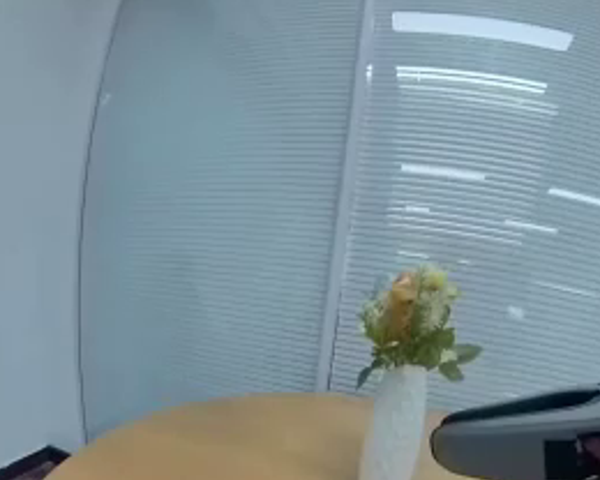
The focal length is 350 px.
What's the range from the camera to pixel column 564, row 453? 10.4 cm, roughly.
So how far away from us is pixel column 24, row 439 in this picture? Roughly 119.4 cm from the viewpoint.
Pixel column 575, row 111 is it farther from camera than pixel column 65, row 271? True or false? False
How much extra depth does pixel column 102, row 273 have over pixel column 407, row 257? My estimate is 35.5 cm.
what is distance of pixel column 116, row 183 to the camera Maybe 137.0 cm.
